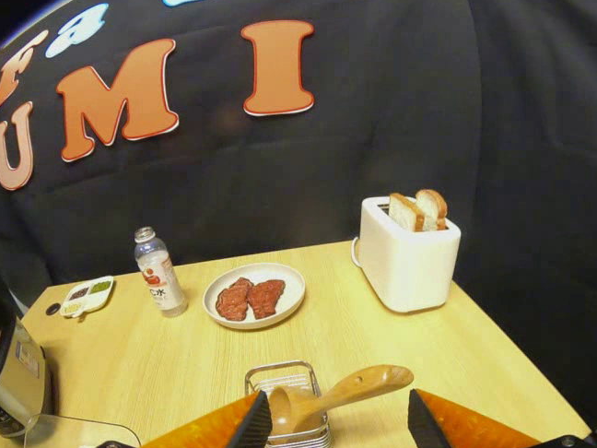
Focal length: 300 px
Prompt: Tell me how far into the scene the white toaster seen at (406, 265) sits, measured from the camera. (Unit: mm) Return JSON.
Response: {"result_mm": 421}

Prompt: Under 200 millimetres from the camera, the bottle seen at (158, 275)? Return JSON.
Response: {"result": false}

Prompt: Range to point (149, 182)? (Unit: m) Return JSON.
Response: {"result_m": 0.686}

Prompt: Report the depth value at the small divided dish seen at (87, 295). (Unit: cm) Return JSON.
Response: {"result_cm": 62.2}

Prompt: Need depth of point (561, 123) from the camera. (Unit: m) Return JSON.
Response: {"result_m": 0.426}

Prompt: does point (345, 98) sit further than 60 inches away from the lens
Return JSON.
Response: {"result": false}

